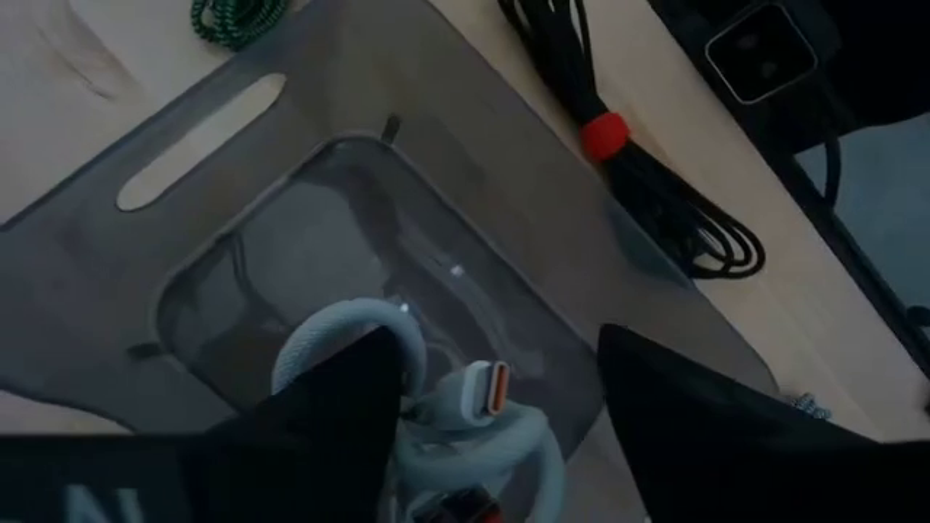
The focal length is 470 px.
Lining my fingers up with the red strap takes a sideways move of 5.5 centimeters right.
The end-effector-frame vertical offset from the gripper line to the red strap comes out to 3.9 centimeters up.
